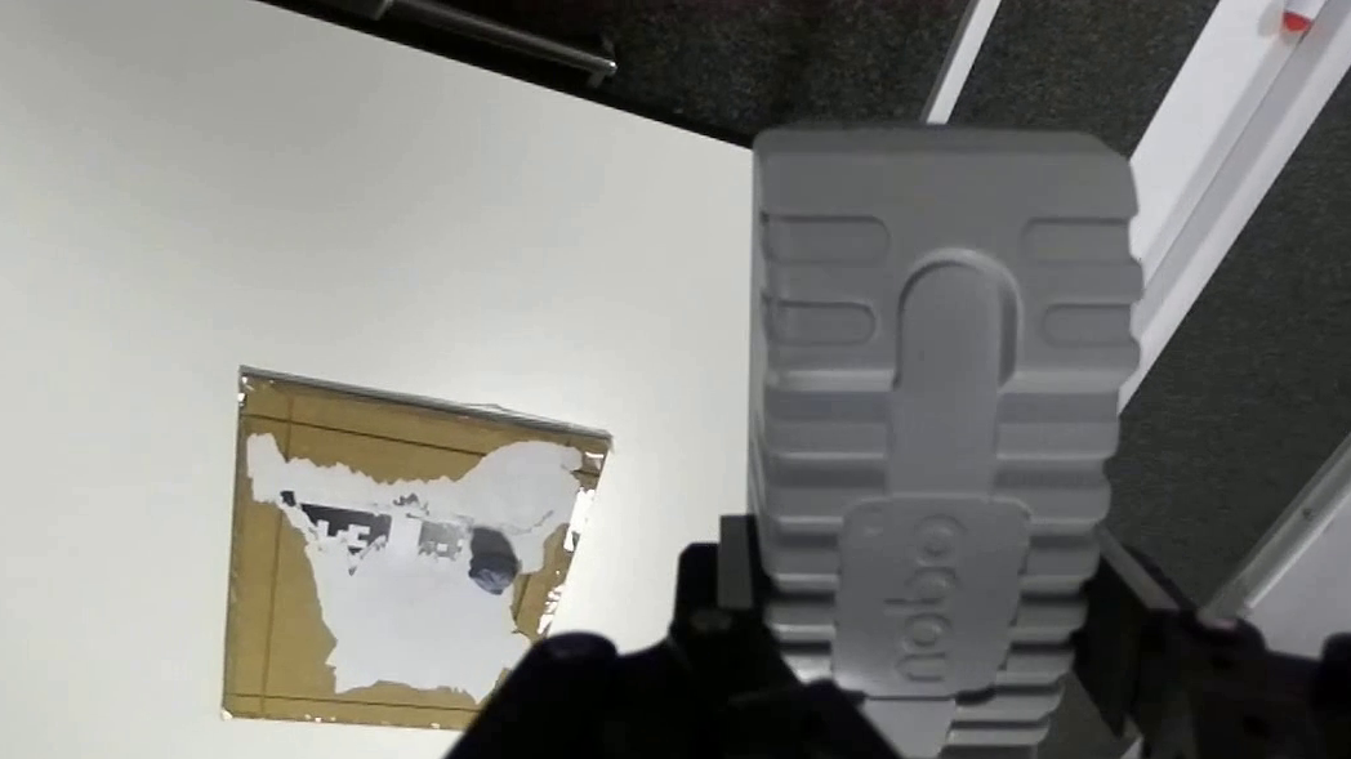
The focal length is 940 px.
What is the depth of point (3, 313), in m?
0.451
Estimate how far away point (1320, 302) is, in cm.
146.6
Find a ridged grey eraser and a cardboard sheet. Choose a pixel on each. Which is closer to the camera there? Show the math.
Ridged grey eraser: at (949, 425), depth ≈ 13.8 cm
Cardboard sheet: at (275, 606), depth ≈ 58.6 cm
Comparison: 13.8 < 58.6
Answer: ridged grey eraser
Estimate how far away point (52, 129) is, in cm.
41.0
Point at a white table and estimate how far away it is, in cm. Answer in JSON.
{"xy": [119, 259], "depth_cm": 44.7}
